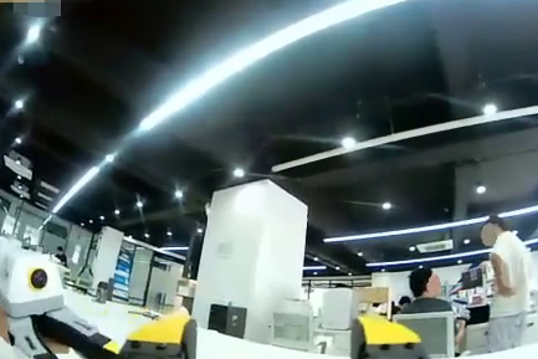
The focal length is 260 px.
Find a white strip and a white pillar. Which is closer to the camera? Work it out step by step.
White strip: pixel (431, 128), depth ≈ 222.7 cm
White pillar: pixel (255, 240), depth ≈ 303.2 cm
Compare the depths: 222.7 < 303.2
Closer to the camera: white strip
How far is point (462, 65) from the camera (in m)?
1.739
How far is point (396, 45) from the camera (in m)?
1.798
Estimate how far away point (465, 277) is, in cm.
355.8
